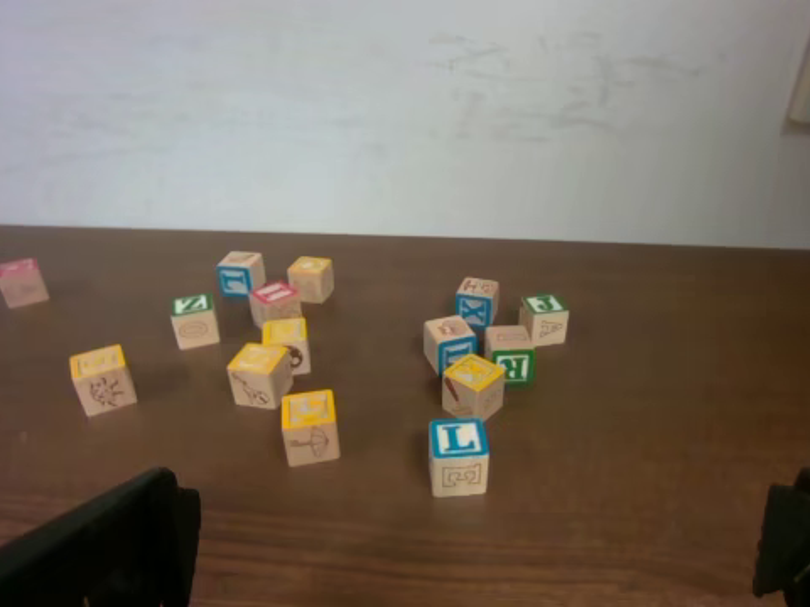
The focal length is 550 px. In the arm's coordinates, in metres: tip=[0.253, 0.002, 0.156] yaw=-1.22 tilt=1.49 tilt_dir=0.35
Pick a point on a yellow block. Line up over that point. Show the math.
Yellow block: pixel (90, 363)
Spot straight below the gripper: below the picture
Offset right in the picture ≈ -0.242 m
Offset up in the picture ≈ 0.229 m
Picture right, in the arm's axes = (cos(yaw), sin(yaw)) = (cos(-1.22), sin(-1.22)) = (0.344, -0.939)
Picture up, in the arm's axes = (-sin(yaw), cos(yaw)) = (0.939, 0.344)
Move = offset right × picture right + offset up × picture up = -0.242 × (0.344, -0.939) + 0.229 × (0.939, 0.344) = (0.132, 0.306) m
New position = tip + move = (0.253, 0.002) + (0.132, 0.306) = (0.385, 0.308) m
Length of the move = √(0.132² + 0.306²) = 0.333 m
Lined up before the move (within 0.02 m)? 0.333 ≥ 0.02, so no
